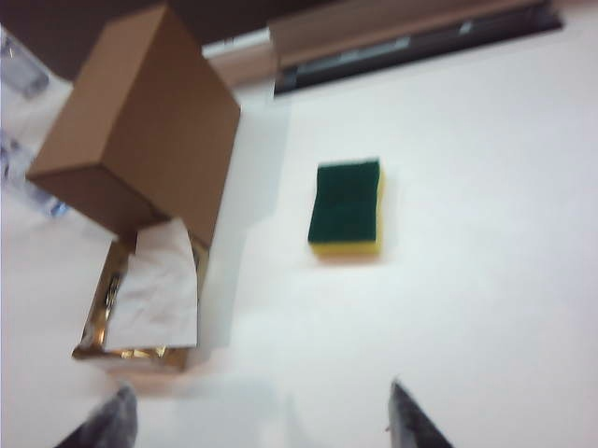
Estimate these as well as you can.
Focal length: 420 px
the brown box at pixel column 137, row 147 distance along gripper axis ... 319 mm
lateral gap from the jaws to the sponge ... 45 mm to the right
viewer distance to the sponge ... 428 mm
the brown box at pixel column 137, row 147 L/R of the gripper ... left
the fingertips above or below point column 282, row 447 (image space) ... above
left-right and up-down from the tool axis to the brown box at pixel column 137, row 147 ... 157 mm to the left, 69 mm down
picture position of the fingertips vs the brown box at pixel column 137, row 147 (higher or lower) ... lower
